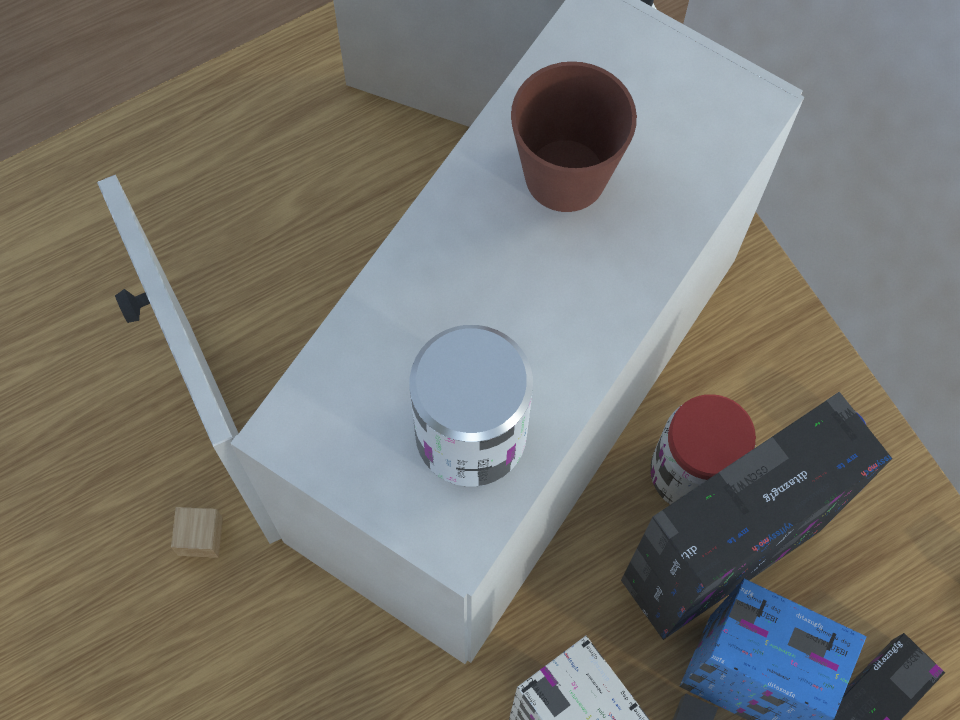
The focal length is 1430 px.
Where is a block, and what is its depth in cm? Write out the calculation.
Pixel: (197, 532)
Edge pixels: (194, 556), (199, 508)
Span in pixels = sqrt((199 - 194)**2 + (556 - 508)**2) = 48 px
Physical span ~ 4.0 cm
Distance = focal length * physical span / span in pixels = 1430 * 4.0 / 48 = 119.2 cm
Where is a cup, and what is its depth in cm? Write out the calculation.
Pixel: (571, 132)
Edge pixels: (531, 194), (601, 68)
Span in pixels = sqrt((601 - 531)**2 + (194 - 68)**2) = 144 px
Physical span ~ 9.9 cm
Distance = focal length * physical span / span in pixels = 1430 * 9.9 / 144 = 98.3 cm
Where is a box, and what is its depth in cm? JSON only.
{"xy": [752, 514], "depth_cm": 100.6}
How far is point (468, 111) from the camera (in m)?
1.337
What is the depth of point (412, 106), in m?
1.368
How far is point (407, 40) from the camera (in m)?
1.261
